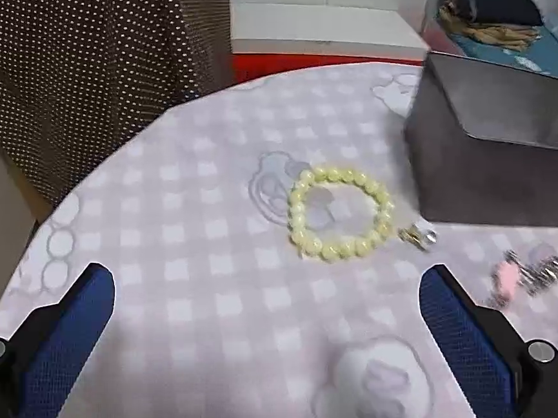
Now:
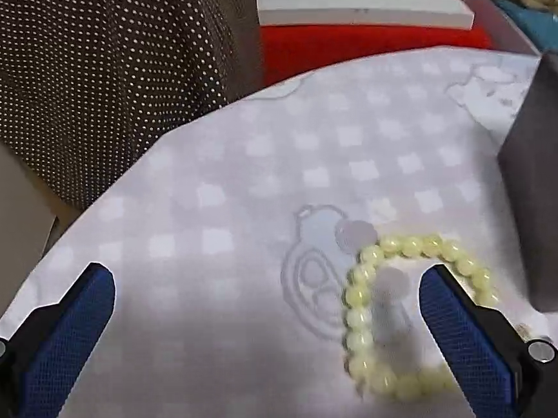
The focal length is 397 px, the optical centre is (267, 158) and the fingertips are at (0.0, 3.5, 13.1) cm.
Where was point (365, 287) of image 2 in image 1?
[302, 193]
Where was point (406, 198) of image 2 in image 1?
[333, 150]
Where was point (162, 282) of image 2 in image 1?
[170, 190]
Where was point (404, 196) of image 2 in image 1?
[332, 149]
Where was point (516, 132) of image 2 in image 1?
[413, 110]
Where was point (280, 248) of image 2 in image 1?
[248, 173]
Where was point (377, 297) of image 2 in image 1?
[311, 201]
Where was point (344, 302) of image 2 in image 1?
[289, 203]
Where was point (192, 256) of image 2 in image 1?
[191, 177]
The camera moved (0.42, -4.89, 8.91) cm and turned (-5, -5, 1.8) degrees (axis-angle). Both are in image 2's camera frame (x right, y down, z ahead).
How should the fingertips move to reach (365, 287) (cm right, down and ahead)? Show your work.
Same point in image 1: (302, 193)
Lens distortion: small
Without the rotation = (302, 193) rotated by (5, 5, -1.8) degrees = (338, 157)
Disparity in y = 157 - 287 = -130 px
Pixels from centre = 157 - 158 = -1 px
Depth = (focal length * move down - pixels from centre * move ahead) / disparity = (397 * (-4.89) - (-1) * 8.91) / (-130) = (-1941.33 - (-8.91)) / (-130) = -1932.42 / (-130) = 14.9 cm
Right of the camera ≈ 3.9 cm
Down from the camera ≈ 5.1 cm
From the fingertips = (right, down, depth) - fingertips = (3.9, 5.1, 14.9) - (0.0, 3.5, 13.1) = (3.9, 1.6, 1.8) cm
Would closing now pinch that exact spot? no
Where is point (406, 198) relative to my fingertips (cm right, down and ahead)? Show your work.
Same point in image 1: (333, 150)
Lens distortion: small
Without the rotation = (333, 150) rotated by (5, 5, -1.8) degrees = (369, 112)
Disparity in y = 112 - 198 = -86 px
Pixels from centre = 112 - 158 = -46 px
Depth = (focal length * move down - pixels from centre * move ahead) / disparity = (397 * (-4.89) - (-46) * 8.91) / (-86) = (-1941.33 - (-409.86)) / (-86) = -1531.47 / (-86) = 17.8 cm
Right of the camera ≈ 6.5 cm
Down from the camera ≈ 1.9 cm
From the fingertips = (right, down, depth) - fingertips = (6.5, 1.9, 17.8) - (0.0, 3.5, 13.1) = (6.5, -1.6, 4.7) cm
Would closing now pinch that exact spot? no
